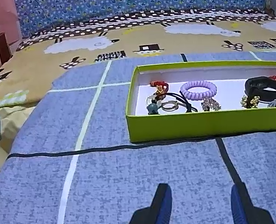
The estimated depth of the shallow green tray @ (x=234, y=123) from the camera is 23.3 centimeters.
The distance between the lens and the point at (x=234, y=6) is 137.3 centimeters.
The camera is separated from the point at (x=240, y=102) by 29.5 centimeters.
